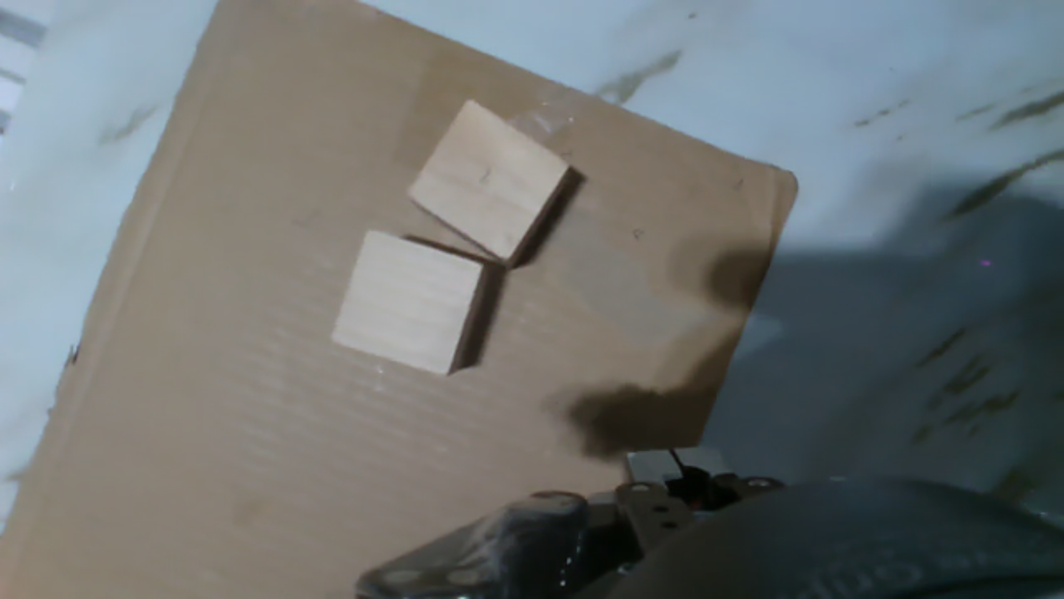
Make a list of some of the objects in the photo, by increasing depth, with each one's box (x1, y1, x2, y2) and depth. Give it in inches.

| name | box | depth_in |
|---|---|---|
| wooden block | [332, 231, 484, 374] | 12.0 |
| wooden block | [409, 100, 569, 265] | 12.0 |
| brown cardboard sheet | [0, 0, 796, 599] | 14.0 |

